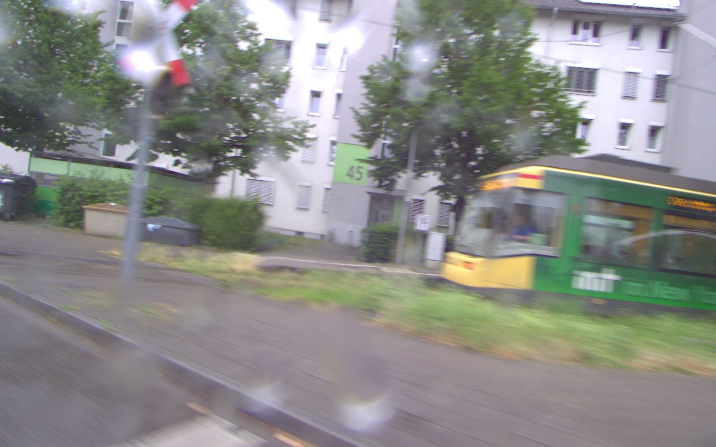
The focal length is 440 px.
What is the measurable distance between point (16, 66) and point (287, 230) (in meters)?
13.7

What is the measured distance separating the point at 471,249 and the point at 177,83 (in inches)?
254

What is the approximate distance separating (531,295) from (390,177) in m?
9.36

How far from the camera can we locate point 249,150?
709 inches

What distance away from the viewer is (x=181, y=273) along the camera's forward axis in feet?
30.6

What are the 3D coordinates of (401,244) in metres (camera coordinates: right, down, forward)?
(1.41, 0.67, 14.34)

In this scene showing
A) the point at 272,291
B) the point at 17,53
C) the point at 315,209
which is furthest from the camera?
the point at 315,209

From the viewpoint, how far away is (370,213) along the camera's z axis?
24040 mm

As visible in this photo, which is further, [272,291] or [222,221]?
[222,221]

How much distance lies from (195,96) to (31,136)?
7.02 meters

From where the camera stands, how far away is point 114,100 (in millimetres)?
15039

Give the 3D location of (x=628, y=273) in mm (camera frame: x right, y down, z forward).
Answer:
(5472, 966, 8714)

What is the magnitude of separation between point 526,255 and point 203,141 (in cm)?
1138

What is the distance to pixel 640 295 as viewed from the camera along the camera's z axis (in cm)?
880

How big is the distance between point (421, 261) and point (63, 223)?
11204 millimetres

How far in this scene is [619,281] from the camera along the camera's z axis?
8730mm

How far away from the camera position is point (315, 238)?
25.8 m

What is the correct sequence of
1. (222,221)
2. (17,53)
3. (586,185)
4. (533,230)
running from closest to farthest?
(586,185) < (533,230) < (222,221) < (17,53)

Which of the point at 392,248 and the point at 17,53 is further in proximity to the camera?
the point at 17,53

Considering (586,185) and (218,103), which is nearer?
(586,185)

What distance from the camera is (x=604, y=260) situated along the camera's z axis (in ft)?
28.4

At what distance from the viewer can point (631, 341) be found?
5951 millimetres

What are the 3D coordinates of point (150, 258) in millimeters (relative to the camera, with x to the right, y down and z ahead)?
(-4714, 772, 10381)
